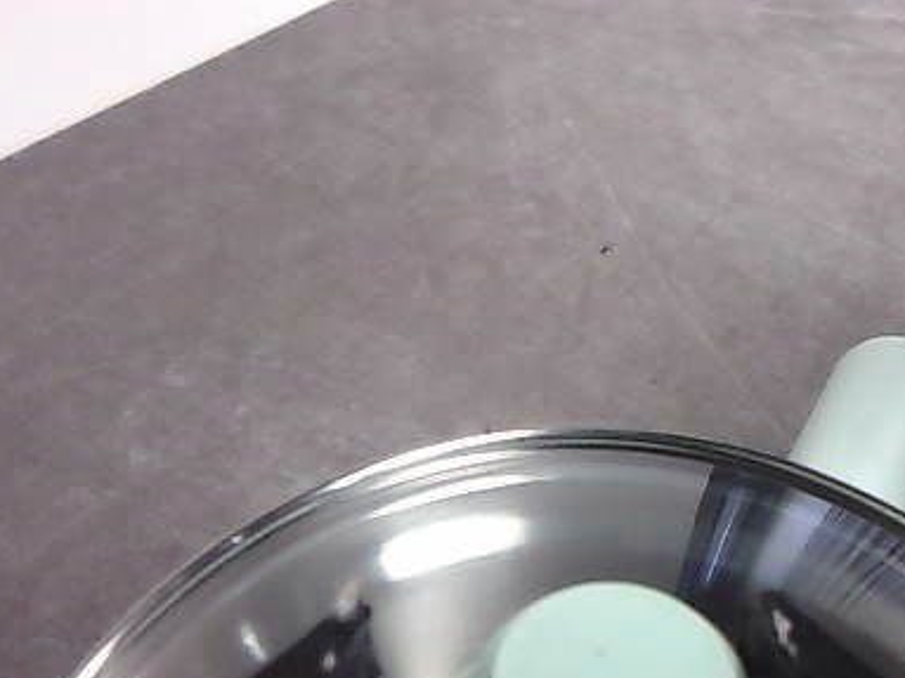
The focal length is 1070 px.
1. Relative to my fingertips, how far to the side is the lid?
Left by 0.8 in
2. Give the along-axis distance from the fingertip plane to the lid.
~2.4 in
